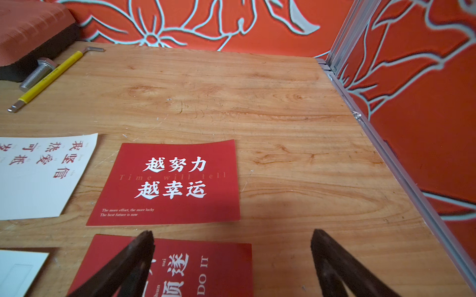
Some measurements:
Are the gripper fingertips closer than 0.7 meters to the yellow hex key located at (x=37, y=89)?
yep
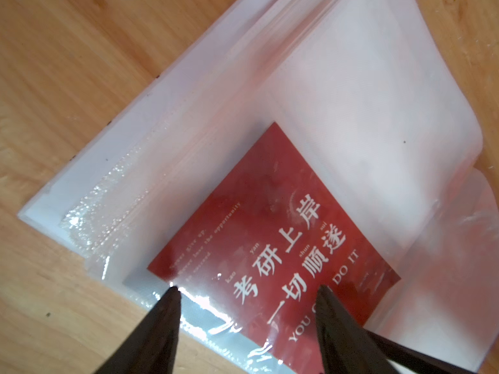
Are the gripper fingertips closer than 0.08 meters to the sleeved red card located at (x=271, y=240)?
yep
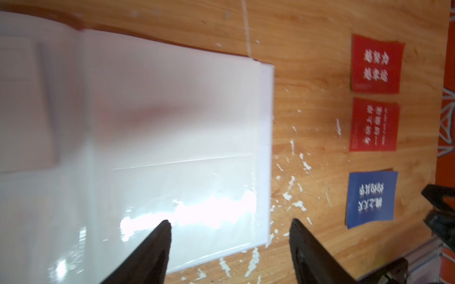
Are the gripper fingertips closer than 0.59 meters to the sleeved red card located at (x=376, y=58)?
yep
